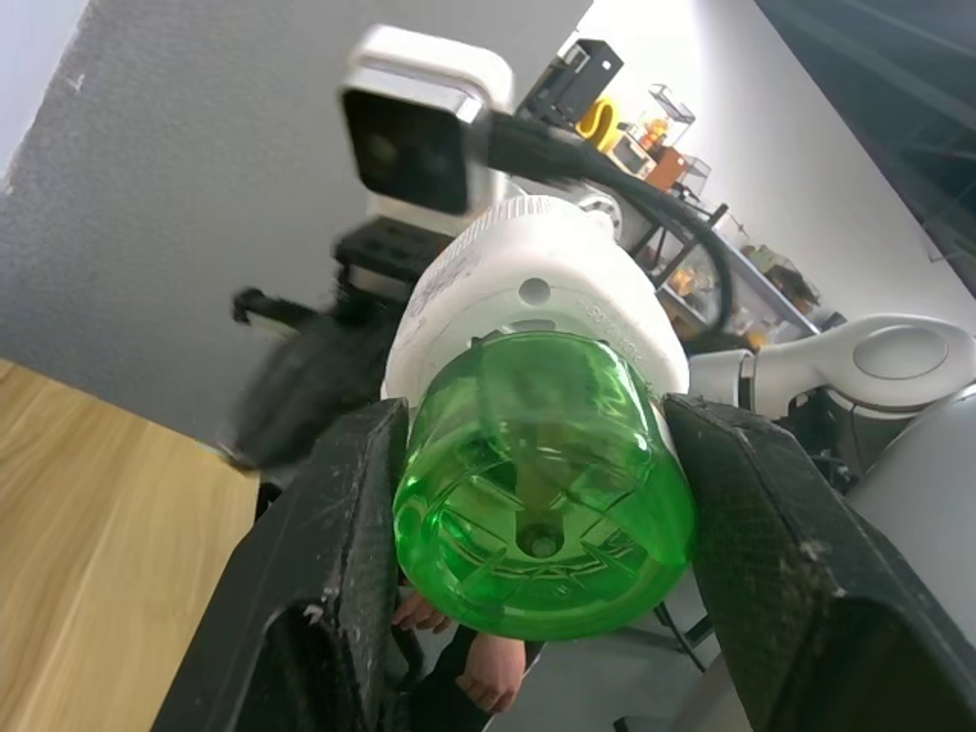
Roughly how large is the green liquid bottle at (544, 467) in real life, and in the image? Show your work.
True span ~ 4.8 cm
Edge pixels: (544, 331), (544, 641)
Span in the image = 641 - 331 = 310 px
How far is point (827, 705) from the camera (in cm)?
6.1
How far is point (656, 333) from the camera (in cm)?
10.6
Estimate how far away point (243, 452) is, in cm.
14.8
